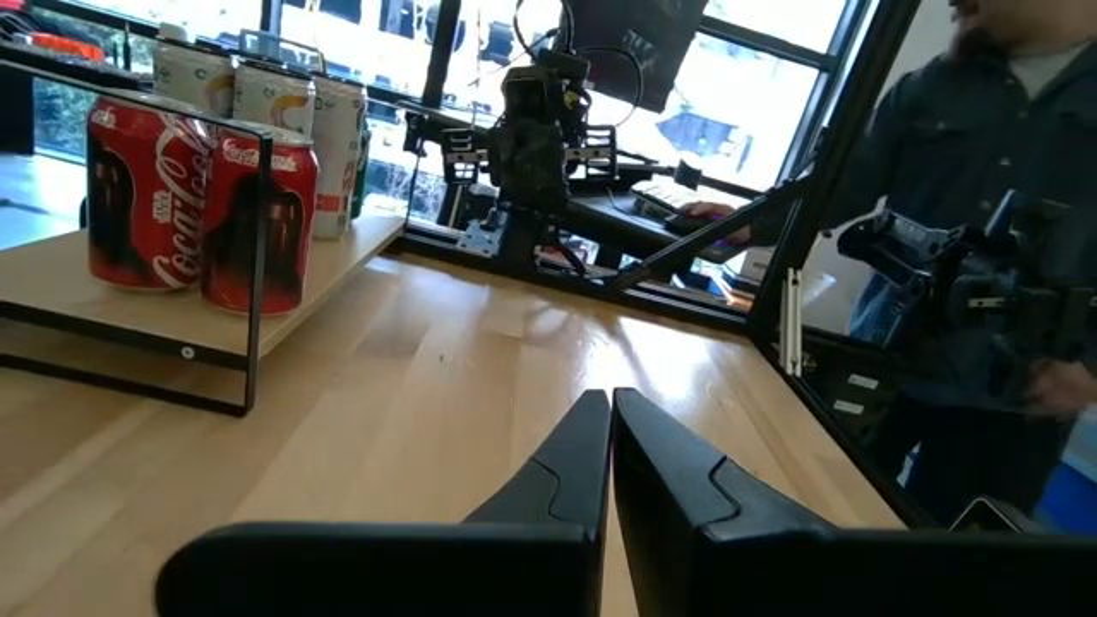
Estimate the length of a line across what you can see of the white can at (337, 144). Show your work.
True size ≈ 15.4 cm
Opposite edges: (335, 239), (340, 80)
Size in pixels = √((340 − 335)² + (239 − 80)²) = 159 px
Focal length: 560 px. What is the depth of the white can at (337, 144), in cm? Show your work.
Depth = focal length × true size ÷ size in pixels = 560 × 15.4 ÷ 159 = 54.2 cm
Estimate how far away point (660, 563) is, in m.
0.070
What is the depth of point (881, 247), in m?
0.778
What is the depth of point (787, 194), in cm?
73.0
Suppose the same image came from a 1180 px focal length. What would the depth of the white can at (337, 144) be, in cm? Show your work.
Depth = focal length × true size ÷ size in pixels = 1180 × 15.4 ÷ 159 = 114.3 cm
